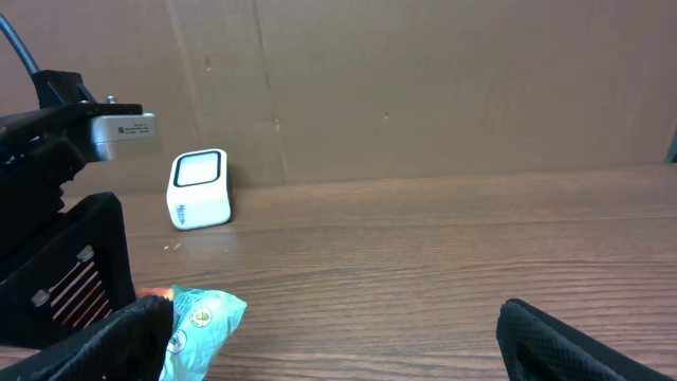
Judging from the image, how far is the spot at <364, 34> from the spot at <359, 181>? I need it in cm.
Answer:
24.9 centimeters
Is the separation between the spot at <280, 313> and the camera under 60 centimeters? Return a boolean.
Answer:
true
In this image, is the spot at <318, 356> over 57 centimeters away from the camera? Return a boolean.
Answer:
false
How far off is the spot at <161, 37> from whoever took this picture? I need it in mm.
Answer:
562 millimeters
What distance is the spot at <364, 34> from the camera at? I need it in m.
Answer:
0.532 meters
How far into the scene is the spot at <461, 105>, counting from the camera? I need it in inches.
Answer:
22.2 inches
